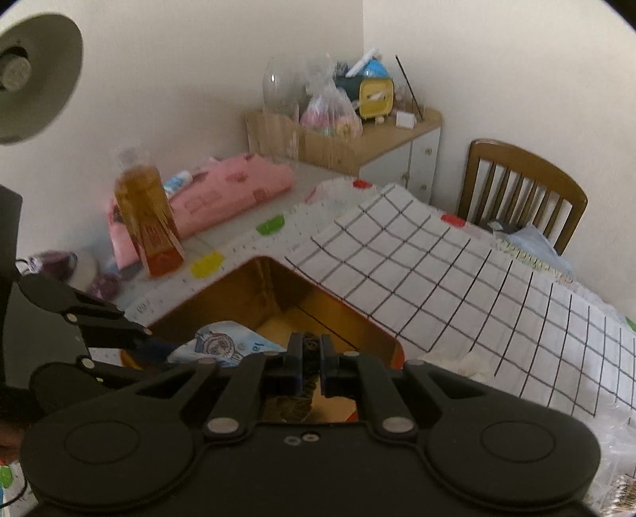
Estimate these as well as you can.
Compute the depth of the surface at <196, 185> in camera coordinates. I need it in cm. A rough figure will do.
~57 cm.
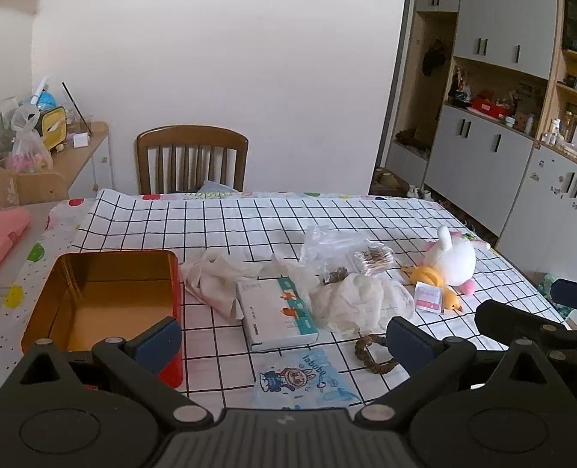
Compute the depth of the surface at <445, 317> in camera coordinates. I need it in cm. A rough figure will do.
~46 cm.
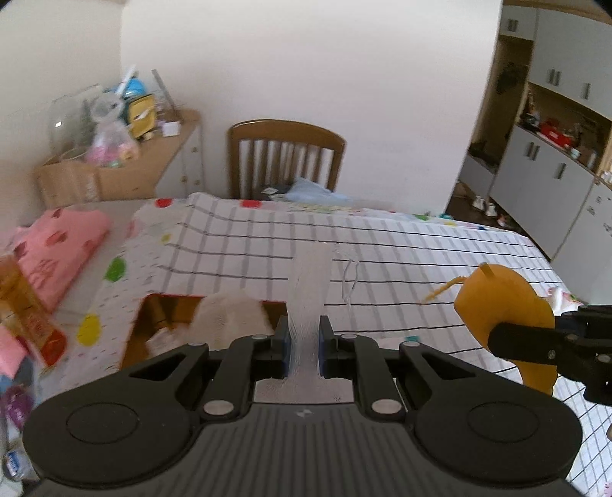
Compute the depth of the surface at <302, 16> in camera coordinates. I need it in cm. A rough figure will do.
~80 cm.
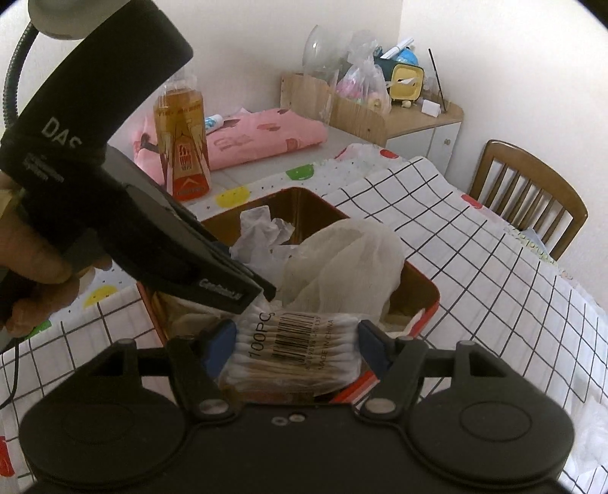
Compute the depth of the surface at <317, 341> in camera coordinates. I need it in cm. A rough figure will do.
~14 cm.
